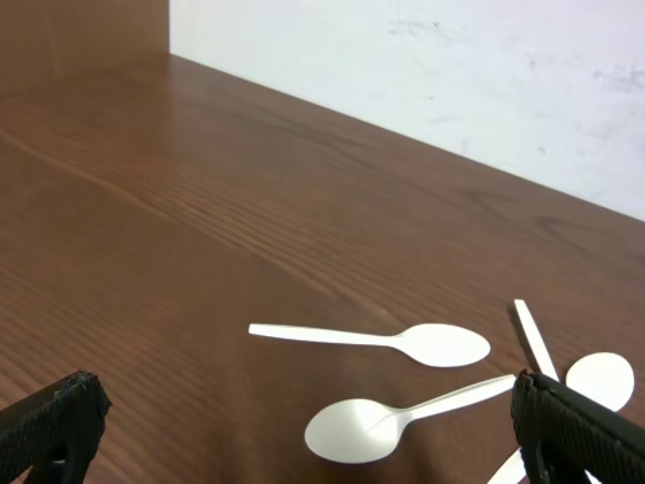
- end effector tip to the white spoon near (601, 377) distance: 12.2 in
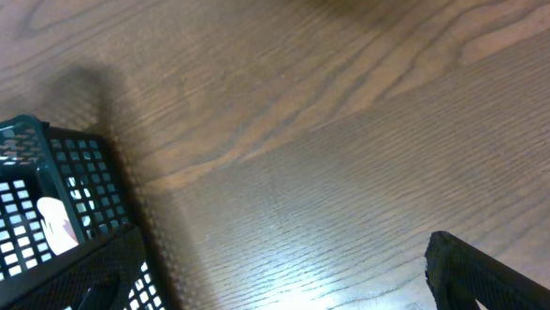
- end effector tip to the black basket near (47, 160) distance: 9.8 in
